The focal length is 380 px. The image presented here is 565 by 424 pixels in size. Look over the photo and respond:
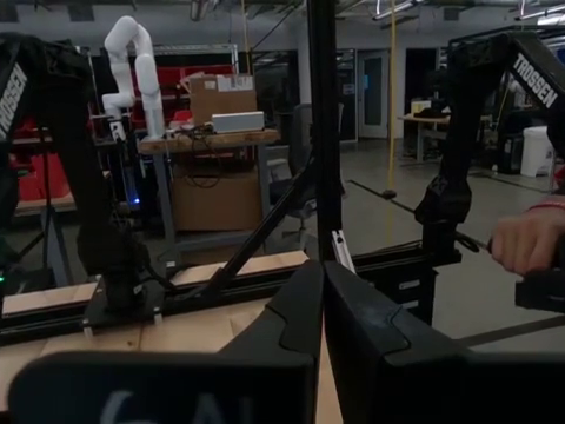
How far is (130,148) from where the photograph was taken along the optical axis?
7.529 ft

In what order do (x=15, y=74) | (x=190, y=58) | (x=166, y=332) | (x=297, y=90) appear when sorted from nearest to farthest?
(x=15, y=74)
(x=166, y=332)
(x=190, y=58)
(x=297, y=90)

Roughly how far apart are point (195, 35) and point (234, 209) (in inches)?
128.98

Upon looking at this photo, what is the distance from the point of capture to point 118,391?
0.034 m

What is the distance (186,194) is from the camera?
7.492ft

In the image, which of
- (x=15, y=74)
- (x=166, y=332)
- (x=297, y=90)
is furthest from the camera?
(x=297, y=90)

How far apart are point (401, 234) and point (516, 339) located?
4.029ft

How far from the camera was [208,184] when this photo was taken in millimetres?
2277

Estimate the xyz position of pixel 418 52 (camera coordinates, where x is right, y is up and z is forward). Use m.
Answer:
(1.787, 2.096, 4.955)

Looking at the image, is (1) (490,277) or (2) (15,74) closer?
(2) (15,74)

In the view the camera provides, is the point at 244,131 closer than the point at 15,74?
No

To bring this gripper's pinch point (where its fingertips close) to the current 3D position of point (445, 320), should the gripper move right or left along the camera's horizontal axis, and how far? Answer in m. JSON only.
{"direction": "right", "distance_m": 0.812}

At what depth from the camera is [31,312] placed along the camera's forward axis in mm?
652

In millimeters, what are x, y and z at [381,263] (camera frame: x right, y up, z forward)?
(195, -100, 739)

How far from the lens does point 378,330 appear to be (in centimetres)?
6.6

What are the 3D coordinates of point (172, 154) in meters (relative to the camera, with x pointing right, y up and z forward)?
(-0.665, 0.345, 2.330)

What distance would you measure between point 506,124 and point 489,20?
1777 millimetres

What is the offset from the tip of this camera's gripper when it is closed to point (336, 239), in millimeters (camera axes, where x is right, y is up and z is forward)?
(82, -29, 567)

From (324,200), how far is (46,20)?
504.6 cm

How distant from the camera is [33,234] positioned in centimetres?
343.8

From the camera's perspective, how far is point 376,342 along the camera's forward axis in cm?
6.4

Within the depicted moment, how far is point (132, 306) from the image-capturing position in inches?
24.86

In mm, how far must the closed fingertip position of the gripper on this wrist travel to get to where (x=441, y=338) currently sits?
48

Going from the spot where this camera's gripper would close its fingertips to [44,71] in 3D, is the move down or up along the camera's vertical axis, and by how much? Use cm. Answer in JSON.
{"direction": "up", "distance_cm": 17.2}

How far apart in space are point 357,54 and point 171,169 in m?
3.463

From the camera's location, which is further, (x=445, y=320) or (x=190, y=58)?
(x=190, y=58)

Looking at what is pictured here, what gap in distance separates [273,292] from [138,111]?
1.899 meters
